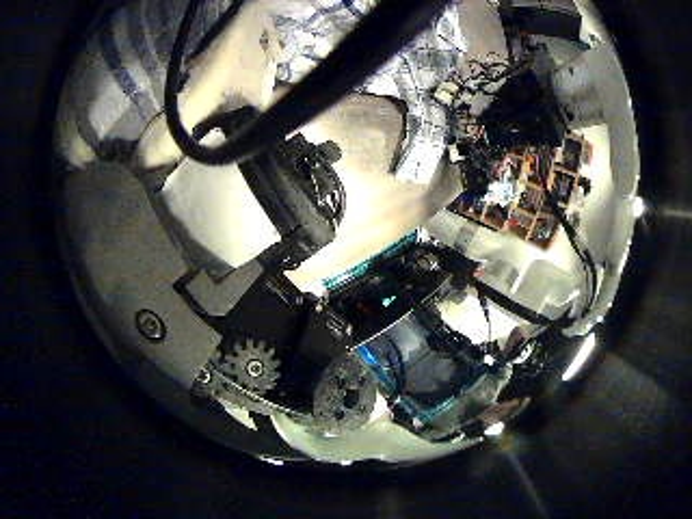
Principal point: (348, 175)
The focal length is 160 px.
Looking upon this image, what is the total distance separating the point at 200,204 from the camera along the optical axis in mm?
125

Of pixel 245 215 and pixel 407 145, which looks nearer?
pixel 245 215

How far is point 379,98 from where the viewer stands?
0.190 metres

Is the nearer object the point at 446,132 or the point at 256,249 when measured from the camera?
the point at 256,249

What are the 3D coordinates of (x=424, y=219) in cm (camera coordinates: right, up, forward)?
(16.3, -9.5, 32.5)

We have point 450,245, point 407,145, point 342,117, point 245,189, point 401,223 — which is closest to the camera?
point 245,189

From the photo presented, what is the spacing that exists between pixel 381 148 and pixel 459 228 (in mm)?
359

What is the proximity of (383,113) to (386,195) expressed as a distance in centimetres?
11.9

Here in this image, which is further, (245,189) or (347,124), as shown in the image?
(347,124)

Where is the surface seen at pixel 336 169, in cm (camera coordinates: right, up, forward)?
(-1.4, 0.6, 19.1)

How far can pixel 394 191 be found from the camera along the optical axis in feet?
0.820

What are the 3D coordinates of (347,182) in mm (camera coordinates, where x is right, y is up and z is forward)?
(-2, -10, 203)

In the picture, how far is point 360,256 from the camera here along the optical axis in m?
0.257

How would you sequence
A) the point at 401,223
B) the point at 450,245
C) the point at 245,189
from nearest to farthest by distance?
1. the point at 245,189
2. the point at 401,223
3. the point at 450,245

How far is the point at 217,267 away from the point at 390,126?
0.287 metres

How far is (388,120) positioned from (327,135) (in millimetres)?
87

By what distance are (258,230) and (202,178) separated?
3.21 inches

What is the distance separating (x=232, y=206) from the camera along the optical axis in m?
0.143

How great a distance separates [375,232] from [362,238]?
0.082 feet

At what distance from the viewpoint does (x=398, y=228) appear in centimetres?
28.5

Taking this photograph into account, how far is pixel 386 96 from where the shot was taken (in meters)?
0.194

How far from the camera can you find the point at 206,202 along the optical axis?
129mm

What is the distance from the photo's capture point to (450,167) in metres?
0.322
